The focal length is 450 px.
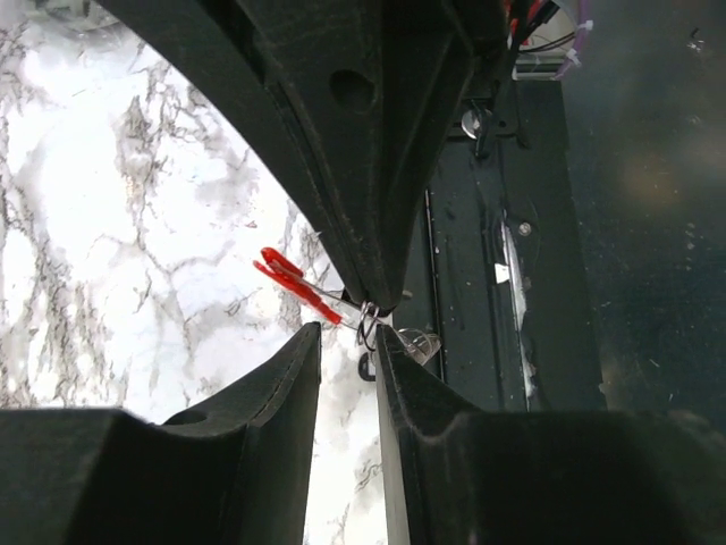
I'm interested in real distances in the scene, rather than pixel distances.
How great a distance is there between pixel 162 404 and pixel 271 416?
0.971ft

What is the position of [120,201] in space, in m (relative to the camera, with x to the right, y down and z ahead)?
(-0.199, -0.062, 0.357)

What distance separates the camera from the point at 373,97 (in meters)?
0.081

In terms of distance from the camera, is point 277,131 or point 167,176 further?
point 167,176

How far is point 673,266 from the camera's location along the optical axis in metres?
0.366

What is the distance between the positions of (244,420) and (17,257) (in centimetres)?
37.4

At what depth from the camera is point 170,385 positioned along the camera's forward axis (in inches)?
13.05

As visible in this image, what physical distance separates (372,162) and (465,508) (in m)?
0.075

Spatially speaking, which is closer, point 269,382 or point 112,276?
point 269,382

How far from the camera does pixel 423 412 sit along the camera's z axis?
0.077m

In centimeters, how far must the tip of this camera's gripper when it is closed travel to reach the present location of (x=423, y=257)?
22.4

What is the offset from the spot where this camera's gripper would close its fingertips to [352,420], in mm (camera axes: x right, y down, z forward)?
(-4, 88, 183)

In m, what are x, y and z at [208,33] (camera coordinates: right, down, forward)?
(-0.026, -0.041, 0.074)

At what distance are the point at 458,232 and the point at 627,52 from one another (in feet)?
0.782

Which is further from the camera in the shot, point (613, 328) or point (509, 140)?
point (509, 140)

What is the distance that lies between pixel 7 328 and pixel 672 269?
530 millimetres

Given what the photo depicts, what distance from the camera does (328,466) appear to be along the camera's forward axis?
0.326 m

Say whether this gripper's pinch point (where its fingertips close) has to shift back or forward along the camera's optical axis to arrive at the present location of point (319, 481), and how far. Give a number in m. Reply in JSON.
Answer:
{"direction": "forward", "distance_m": 0.174}

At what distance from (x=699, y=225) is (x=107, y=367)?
0.494m

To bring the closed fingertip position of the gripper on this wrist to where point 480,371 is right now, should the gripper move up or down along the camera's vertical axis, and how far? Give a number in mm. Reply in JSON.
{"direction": "down", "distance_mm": 54}

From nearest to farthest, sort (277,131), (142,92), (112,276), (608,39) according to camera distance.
(277,131) → (112,276) → (142,92) → (608,39)

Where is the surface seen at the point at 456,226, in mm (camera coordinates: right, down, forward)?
(75, -42, 367)

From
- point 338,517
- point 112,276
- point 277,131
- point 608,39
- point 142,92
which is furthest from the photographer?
point 608,39

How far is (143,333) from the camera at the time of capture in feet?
1.108

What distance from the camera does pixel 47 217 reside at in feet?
1.154

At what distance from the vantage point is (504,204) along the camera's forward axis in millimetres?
370

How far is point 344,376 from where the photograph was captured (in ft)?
1.111
